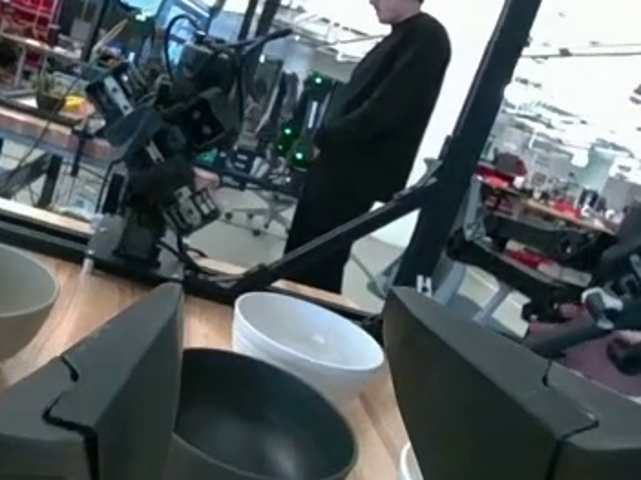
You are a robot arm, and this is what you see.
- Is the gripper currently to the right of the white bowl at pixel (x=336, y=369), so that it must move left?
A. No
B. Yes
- A
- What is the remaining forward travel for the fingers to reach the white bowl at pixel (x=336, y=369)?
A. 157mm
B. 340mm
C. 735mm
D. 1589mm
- B
